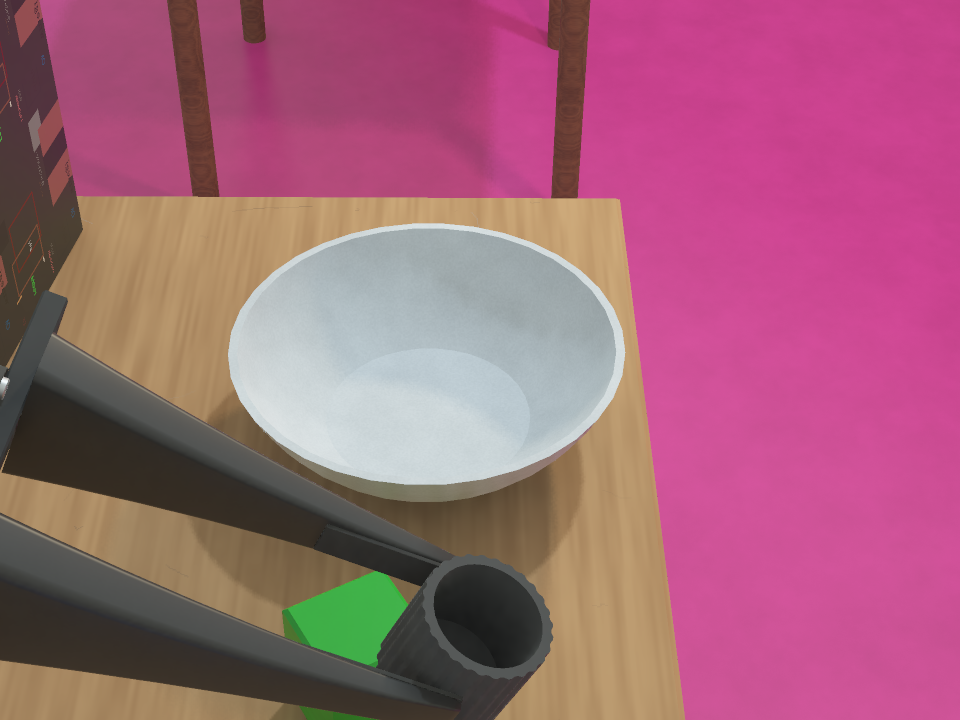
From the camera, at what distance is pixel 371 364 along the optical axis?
0.577 metres

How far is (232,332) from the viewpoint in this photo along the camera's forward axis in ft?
1.764

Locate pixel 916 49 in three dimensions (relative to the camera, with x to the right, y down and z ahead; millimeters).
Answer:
(546, -388, 2006)

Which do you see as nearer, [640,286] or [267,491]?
[267,491]

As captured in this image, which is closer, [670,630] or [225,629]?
[225,629]

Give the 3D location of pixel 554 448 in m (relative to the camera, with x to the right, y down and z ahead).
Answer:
(0.023, 0.027, 0.498)

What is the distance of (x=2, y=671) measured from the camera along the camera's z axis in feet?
1.572

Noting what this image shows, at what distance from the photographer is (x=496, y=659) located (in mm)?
370

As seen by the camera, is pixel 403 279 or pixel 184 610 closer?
pixel 184 610

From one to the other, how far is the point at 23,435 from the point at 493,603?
0.110 meters

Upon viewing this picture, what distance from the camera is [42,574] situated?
0.308 m

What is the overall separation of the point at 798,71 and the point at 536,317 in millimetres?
1477

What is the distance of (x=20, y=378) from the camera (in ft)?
1.132

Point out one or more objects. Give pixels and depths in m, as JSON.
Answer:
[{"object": "cap", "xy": [477, 627], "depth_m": 0.371}]

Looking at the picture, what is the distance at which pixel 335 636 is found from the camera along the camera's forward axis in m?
0.440

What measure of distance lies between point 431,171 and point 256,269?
1185mm

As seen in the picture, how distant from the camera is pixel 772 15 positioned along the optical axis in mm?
2064

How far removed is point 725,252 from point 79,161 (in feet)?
2.381
